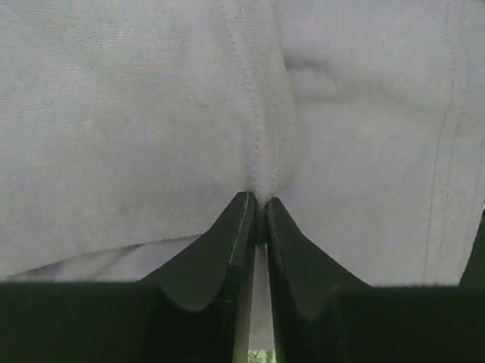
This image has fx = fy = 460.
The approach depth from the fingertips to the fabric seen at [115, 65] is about 4 cm.
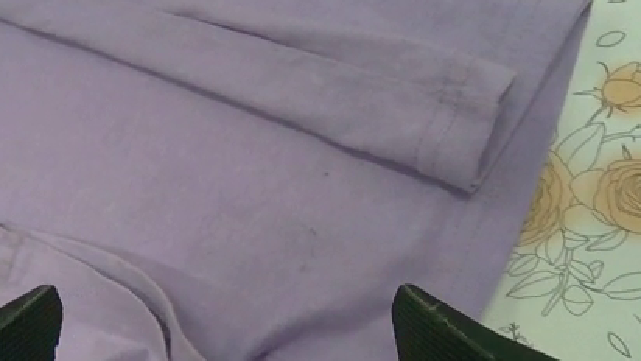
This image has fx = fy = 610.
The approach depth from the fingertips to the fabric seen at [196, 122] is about 11 cm.
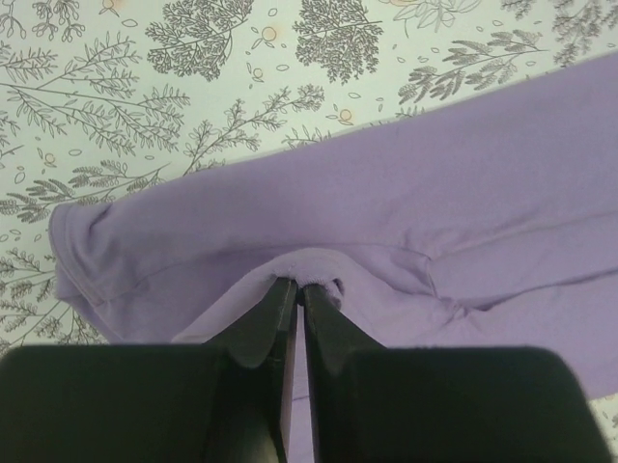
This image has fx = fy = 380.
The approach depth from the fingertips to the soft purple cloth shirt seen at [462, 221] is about 10 cm.
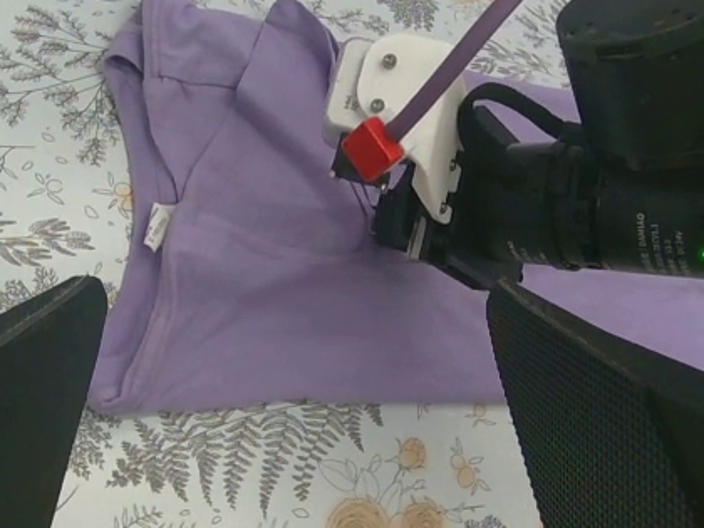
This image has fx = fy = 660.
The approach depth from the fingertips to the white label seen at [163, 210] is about 15 cm.
